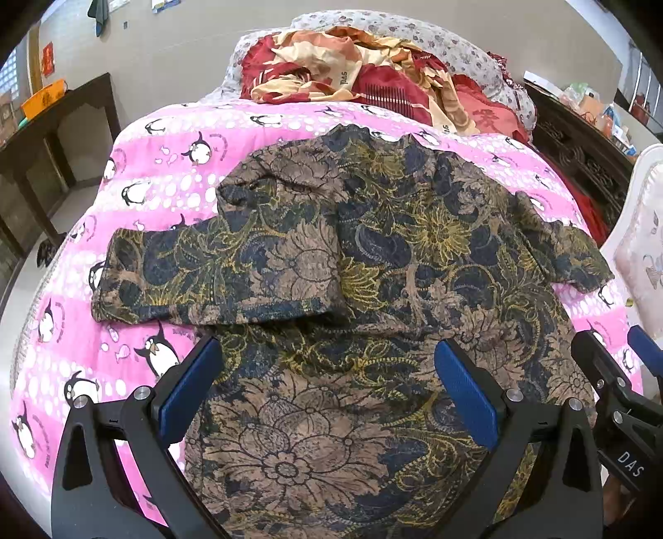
Depth of pixel <540, 195> from the viewer (cm)?

~35.7 cm.

How much distance separates the camera from pixel <472, 205> (cm)?

~30.9 cm.

Looking at this photo, what's the depth of pixel <404, 256> (cm)?

~27.2 cm.

